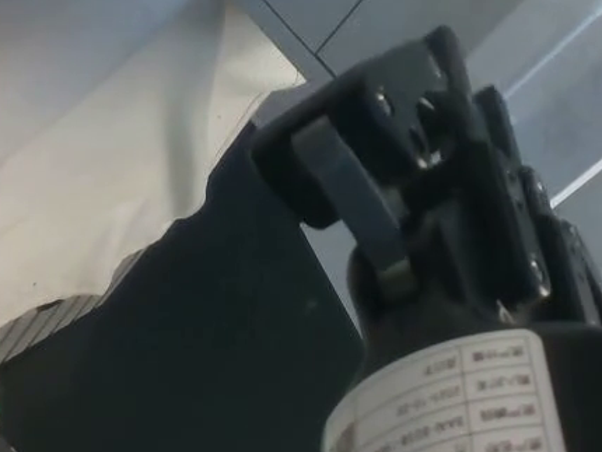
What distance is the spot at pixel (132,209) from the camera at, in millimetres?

936

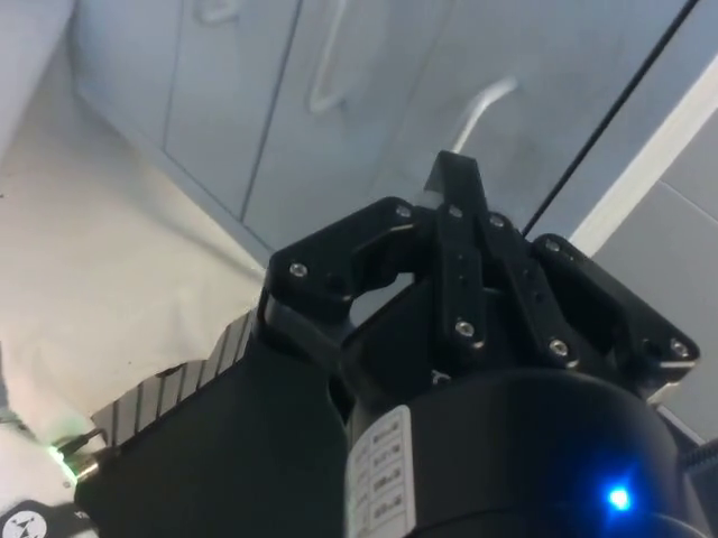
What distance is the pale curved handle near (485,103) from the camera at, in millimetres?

289

